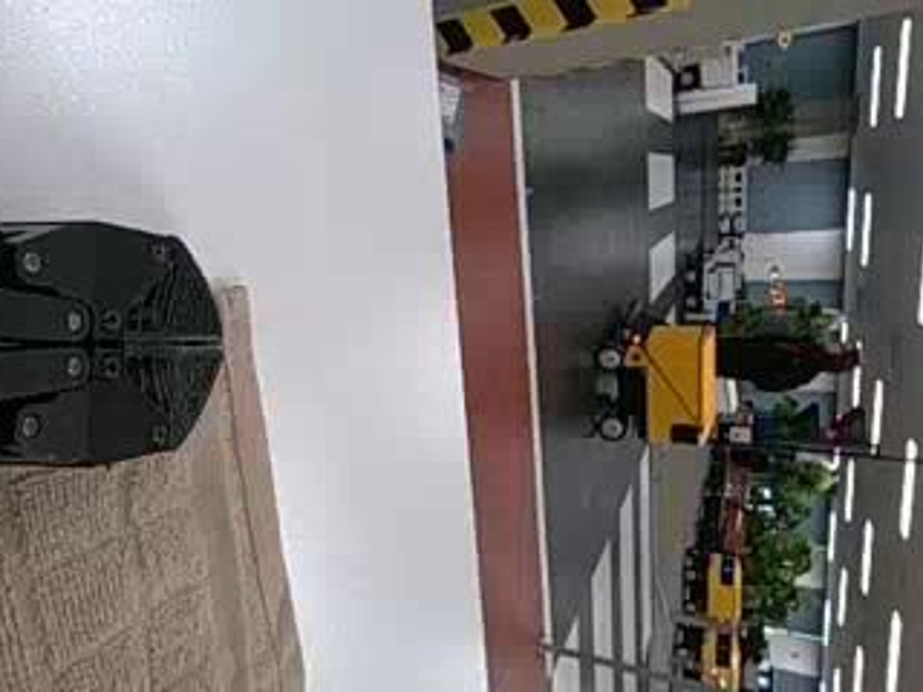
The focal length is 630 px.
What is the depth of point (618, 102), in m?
4.844
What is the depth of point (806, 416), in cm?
596.4
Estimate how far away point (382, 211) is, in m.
0.320
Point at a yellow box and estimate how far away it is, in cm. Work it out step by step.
Position in the image: (682, 384)
Opposite edges: (672, 327), (672, 439)
Span in pixels = 439 - 327 = 112 px
Real span: about 73.8 cm
Distance from the camera = focal length * real span / span in pixels = 630 * 73.8 / 112 = 415.1 cm
